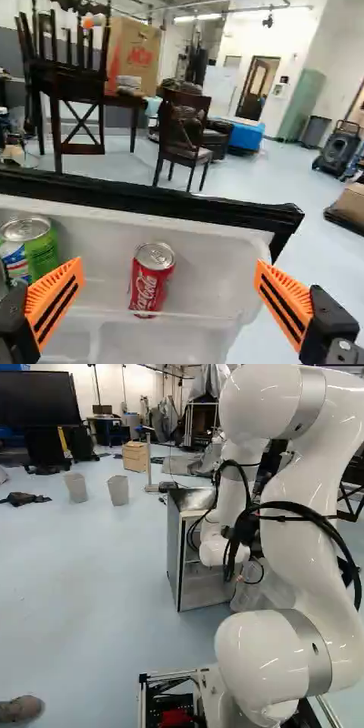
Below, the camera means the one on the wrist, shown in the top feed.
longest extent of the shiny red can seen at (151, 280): 93 mm
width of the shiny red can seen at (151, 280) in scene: 47 mm
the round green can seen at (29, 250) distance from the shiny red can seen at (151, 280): 143 mm
